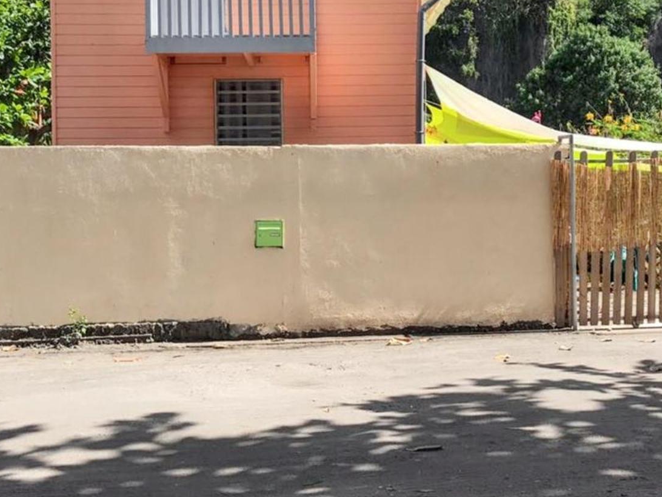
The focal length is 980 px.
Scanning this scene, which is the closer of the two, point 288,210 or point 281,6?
point 288,210

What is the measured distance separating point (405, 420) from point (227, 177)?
14.3 feet

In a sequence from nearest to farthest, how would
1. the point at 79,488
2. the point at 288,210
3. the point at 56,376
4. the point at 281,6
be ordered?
the point at 79,488 < the point at 56,376 < the point at 288,210 < the point at 281,6

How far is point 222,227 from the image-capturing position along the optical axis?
10.1m

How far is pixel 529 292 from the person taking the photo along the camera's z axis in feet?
34.0

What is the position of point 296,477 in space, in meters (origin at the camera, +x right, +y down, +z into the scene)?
(-0.18, 1.19, 5.18)

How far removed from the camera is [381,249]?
1025 cm

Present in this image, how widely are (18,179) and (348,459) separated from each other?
5.83 metres

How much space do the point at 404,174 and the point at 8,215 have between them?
405 cm

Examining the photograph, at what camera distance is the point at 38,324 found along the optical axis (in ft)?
33.2

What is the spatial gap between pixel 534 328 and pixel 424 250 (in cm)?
146

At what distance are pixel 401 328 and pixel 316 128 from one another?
4966mm

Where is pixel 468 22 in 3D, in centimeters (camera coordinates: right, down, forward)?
(754, -1241, 5296)

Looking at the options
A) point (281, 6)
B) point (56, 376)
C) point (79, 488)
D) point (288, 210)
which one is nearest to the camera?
point (79, 488)

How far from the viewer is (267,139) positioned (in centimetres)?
1471

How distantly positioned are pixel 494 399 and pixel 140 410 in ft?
8.28

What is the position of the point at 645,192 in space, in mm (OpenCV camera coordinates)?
(3374, -596, 10334)

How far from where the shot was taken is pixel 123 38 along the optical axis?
14385 millimetres

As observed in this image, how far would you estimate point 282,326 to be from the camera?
10.3 metres

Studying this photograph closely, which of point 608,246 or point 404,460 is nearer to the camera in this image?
point 404,460

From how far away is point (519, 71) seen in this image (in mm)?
51728

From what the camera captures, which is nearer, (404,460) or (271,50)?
(404,460)

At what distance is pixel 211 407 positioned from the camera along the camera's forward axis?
706 cm
